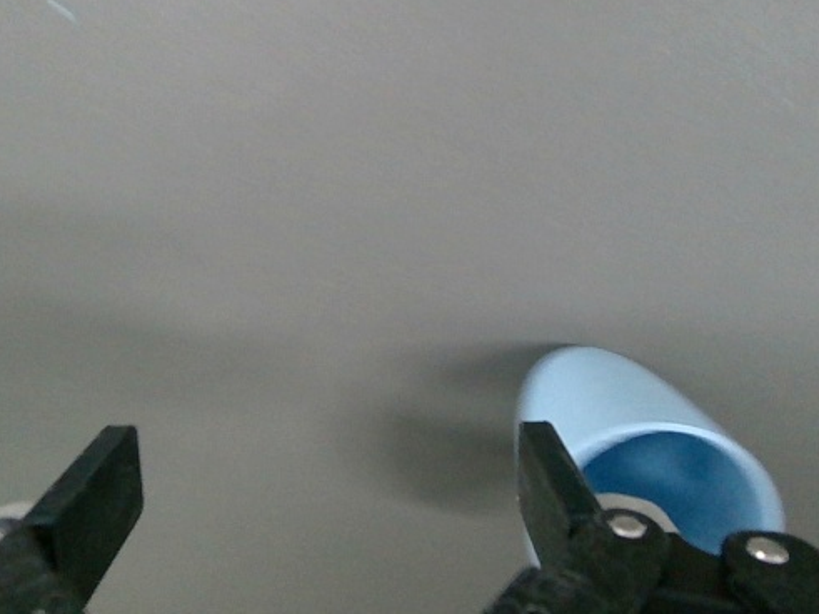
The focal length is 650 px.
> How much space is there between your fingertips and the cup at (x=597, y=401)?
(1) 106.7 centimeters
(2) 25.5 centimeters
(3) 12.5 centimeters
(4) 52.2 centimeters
3
